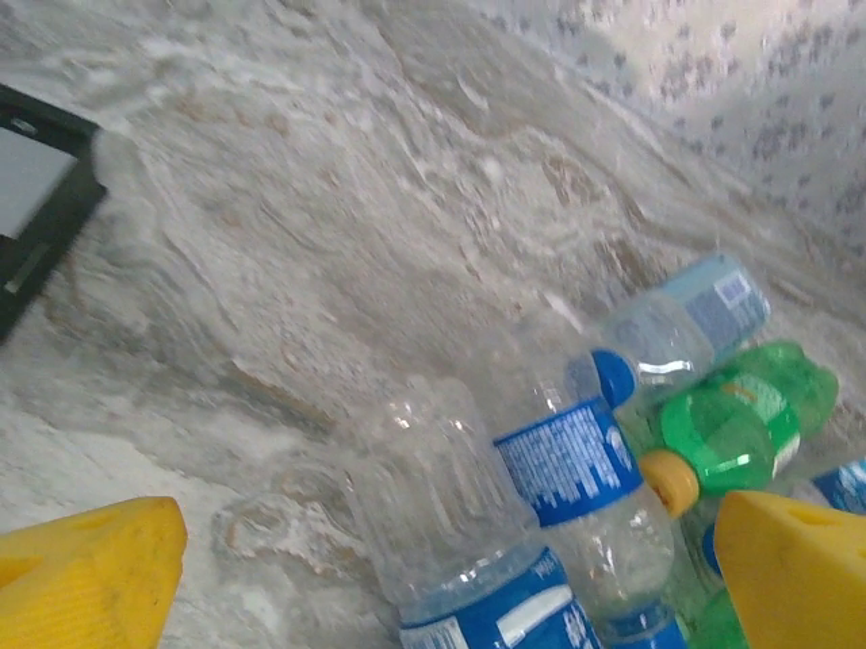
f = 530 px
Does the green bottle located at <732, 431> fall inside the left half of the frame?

no

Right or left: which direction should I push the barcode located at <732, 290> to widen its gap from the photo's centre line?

right

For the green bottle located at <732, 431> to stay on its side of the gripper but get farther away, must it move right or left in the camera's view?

right

